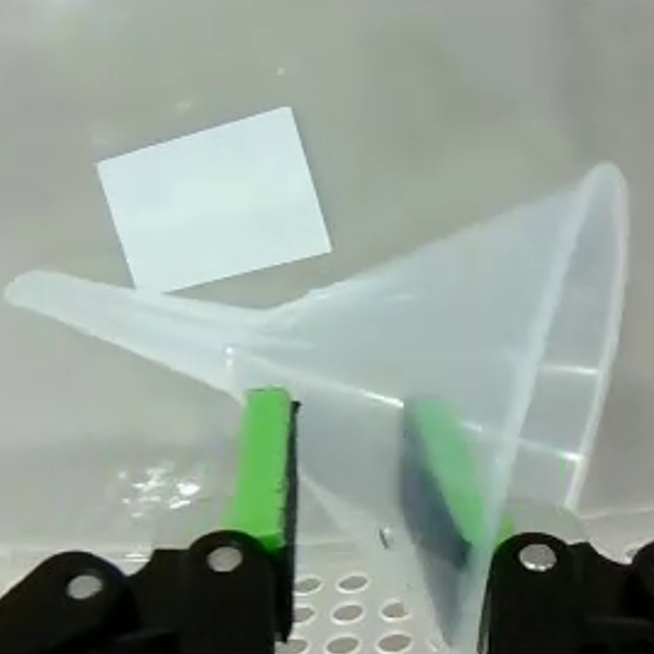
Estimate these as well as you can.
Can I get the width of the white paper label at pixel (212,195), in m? 0.036 m
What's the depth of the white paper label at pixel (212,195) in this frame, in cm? 21.2 cm
